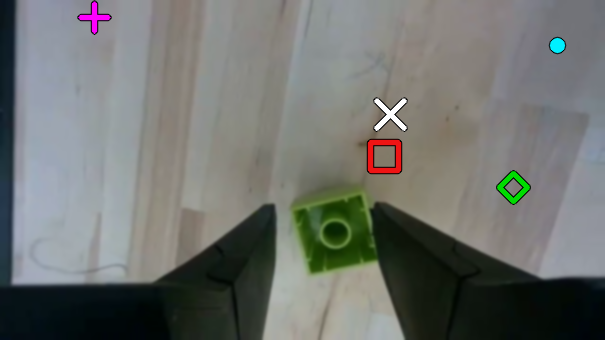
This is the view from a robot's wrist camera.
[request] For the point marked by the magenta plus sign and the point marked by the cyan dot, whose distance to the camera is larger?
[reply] Measured from the camera, the farther of the point marked by the magenta plus sign and the point marked by the cyan dot is the point marked by the magenta plus sign.
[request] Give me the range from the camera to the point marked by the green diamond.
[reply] The estimated depth of the point marked by the green diamond from the camera is 14.1 cm.
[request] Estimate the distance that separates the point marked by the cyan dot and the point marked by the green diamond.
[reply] distance from the point marked by the cyan dot to the point marked by the green diamond is roughly 6.3 cm
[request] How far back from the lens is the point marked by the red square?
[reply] Along the camera's viewing axis, the point marked by the red square is 14.5 cm out.
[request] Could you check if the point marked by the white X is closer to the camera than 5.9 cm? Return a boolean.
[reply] False
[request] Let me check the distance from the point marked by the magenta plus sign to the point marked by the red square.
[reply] A string stretched from the point marked by the magenta plus sign to the point marked by the red square would measure 15.6 cm.
